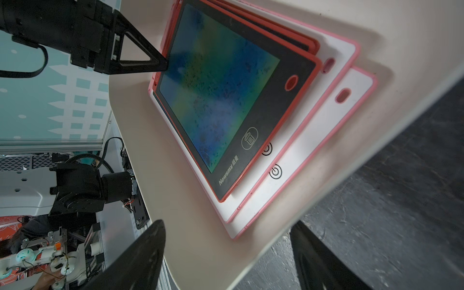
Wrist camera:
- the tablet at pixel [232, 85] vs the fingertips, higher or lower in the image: Higher
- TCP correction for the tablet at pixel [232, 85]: Right 0.3 cm / up 6.2 cm
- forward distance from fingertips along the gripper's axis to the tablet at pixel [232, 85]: 10.5 cm
